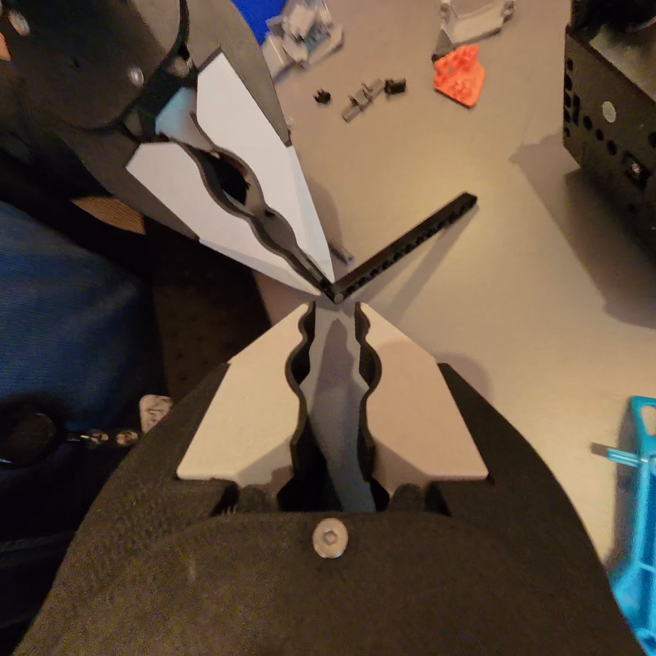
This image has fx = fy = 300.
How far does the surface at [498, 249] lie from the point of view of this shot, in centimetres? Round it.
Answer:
It's 16 centimetres away.
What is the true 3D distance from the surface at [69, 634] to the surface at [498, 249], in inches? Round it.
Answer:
approx 8 inches
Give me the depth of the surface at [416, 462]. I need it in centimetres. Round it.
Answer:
The camera is 6 centimetres from the surface at [416, 462].
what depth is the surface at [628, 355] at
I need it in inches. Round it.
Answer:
Approximately 5 inches.
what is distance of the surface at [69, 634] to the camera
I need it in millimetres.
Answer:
About 40 millimetres.
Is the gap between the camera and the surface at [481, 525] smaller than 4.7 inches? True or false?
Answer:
True.
